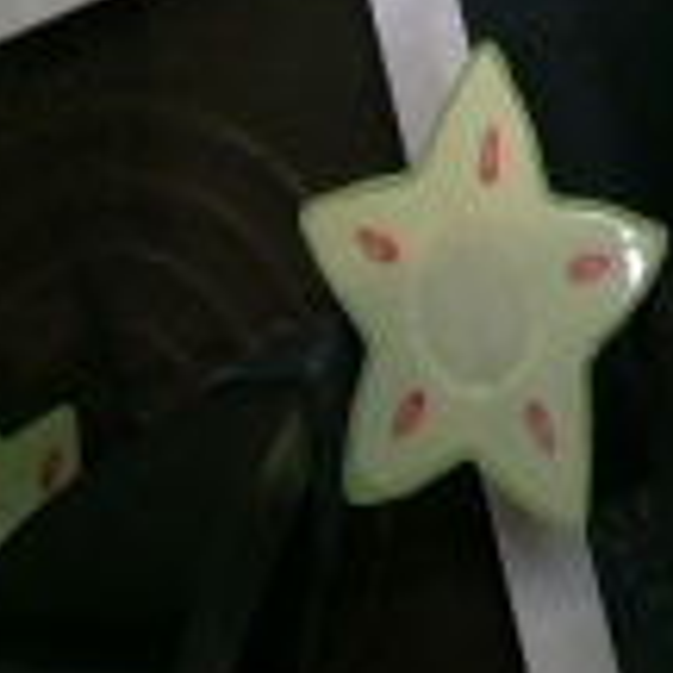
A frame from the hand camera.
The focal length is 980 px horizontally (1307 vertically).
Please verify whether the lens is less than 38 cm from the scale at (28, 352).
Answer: Yep
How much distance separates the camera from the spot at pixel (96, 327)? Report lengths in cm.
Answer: 17.4 cm
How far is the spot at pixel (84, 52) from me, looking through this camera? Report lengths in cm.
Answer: 17.3 cm
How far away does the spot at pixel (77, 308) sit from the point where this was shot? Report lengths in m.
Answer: 0.175 m
